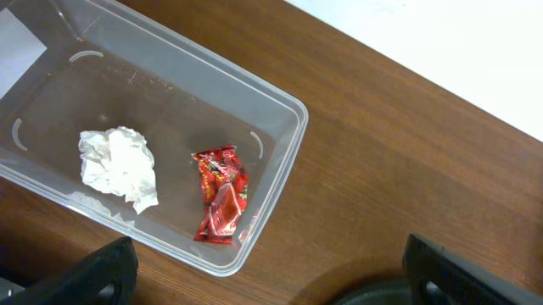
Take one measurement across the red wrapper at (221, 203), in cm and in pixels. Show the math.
Actual size ≈ 10.9 cm
Edges: (220, 148), (222, 243)
Size in the image = √((222 − 220)² + (243 − 148)²) = 95 px
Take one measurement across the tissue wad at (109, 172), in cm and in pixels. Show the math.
Actual size ≈ 8.1 cm
Edges: (81, 175), (152, 168)
Size in the image = √((152 − 81)² + (175 − 168)²) = 71 px
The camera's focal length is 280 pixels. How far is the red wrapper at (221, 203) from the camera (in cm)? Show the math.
Distance = focal length × actual size ÷ size in the image = 280 × 10.9 ÷ 95 = 32.1 cm
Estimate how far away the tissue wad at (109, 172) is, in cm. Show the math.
Distance = focal length × actual size ÷ size in the image = 280 × 8.1 ÷ 71 = 31.9 cm
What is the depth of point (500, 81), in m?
0.415
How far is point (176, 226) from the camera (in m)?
0.325
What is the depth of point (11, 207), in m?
0.296
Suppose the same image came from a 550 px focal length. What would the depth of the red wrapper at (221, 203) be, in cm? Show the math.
Distance = focal length × actual size ÷ size in the image = 550 × 10.9 ÷ 95 = 63.1 cm
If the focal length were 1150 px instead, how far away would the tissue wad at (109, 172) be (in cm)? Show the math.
Distance = focal length × actual size ÷ size in the image = 1150 × 8.1 ÷ 71 = 131.2 cm
